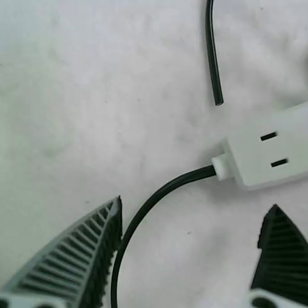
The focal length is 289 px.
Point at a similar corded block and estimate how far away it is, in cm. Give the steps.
Position in the image: (285, 146)
Edge pixels: (271, 113), (290, 180)
Size in pixels = √((290 - 271)² + (180 - 113)²) = 70 px
Physical size ≈ 2.9 cm
Depth = focal length × physical size / size in pixels = 289 × 2.9 / 70 = 12.0 cm
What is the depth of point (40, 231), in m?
0.159
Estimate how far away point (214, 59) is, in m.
0.142
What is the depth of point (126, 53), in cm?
15.4
